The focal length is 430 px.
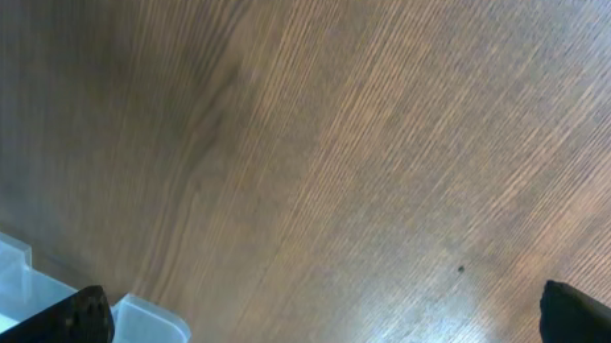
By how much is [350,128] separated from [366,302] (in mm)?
145

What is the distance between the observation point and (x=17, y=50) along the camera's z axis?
0.31m

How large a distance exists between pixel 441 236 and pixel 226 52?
0.18 m

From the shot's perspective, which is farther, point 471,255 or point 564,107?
point 471,255

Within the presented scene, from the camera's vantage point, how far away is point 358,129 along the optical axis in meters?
0.27

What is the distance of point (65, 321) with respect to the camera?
0.278 feet

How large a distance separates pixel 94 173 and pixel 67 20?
0.393ft

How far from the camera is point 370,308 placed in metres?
0.33

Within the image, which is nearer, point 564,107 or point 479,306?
point 564,107

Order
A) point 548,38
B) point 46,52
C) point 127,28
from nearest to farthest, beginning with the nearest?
point 548,38, point 127,28, point 46,52

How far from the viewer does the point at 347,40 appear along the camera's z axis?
241 mm

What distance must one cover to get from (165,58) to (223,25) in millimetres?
49

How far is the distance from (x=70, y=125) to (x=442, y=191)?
0.28 m

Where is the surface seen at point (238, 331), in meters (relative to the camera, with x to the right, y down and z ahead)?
(-0.060, 0.143, 0.390)

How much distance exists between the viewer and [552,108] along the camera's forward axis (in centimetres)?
22.9

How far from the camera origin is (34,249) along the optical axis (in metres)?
0.41

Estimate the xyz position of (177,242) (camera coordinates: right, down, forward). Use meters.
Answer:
(-0.105, 0.058, 0.357)

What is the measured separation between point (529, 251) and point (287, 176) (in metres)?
0.17

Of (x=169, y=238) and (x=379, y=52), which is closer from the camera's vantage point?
(x=379, y=52)

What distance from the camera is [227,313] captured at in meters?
0.38

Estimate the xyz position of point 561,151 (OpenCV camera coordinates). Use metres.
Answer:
(0.145, -0.012, 0.238)

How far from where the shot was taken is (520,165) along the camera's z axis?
0.25 metres

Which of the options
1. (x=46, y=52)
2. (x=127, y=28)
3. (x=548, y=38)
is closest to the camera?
(x=548, y=38)
